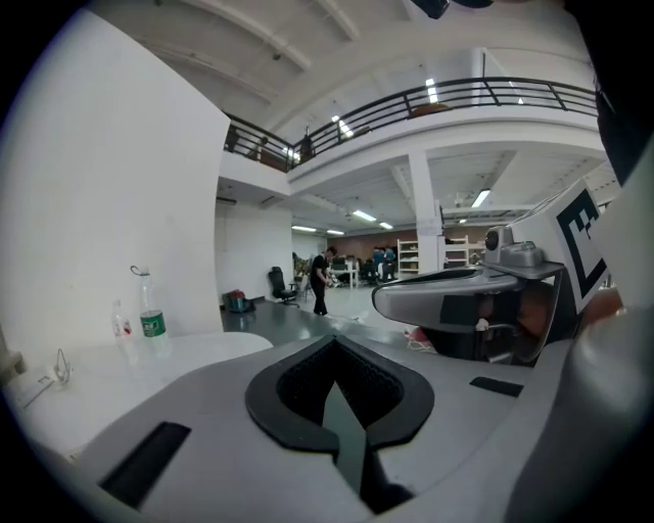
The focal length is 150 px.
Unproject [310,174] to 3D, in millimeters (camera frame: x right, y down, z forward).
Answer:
(-375, -1616, 2618)

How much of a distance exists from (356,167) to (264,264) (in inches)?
125.49

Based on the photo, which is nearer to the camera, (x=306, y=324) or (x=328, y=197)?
(x=306, y=324)

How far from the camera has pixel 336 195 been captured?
365.6 centimetres

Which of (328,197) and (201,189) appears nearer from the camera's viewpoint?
(201,189)

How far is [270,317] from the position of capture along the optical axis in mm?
2622

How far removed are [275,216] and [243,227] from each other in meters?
0.975

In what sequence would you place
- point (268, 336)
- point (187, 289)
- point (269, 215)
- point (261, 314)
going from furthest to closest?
point (269, 215)
point (261, 314)
point (268, 336)
point (187, 289)

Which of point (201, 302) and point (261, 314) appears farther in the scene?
point (261, 314)

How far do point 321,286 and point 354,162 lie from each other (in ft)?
7.056

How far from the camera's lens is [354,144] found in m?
1.925

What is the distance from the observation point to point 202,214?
667 millimetres

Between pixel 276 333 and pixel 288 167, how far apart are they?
3251mm

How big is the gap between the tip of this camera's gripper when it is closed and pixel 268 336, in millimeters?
2239

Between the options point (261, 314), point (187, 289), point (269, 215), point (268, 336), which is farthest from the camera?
point (269, 215)

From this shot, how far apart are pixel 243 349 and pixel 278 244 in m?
4.004

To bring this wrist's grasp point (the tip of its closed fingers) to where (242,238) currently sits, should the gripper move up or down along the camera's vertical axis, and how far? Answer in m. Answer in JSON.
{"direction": "up", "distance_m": 0.627}

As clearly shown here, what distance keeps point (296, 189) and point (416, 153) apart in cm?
217.7

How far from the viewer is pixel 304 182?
273.4cm

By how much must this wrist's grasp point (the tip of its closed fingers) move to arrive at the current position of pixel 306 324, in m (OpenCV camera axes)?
(-0.380, 0.906, 2.133)

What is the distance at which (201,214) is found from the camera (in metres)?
0.663

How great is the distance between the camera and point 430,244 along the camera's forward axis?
153.8cm

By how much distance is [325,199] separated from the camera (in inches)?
153.96

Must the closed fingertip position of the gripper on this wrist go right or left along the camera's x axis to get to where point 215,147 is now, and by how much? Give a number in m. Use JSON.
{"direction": "left", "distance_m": 0.698}

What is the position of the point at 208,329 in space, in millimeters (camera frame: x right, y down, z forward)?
(-658, 369, 672)

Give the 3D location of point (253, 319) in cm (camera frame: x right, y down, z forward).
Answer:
(-141.0, 106.6, 258.5)

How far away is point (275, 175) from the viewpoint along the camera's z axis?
105.51 inches
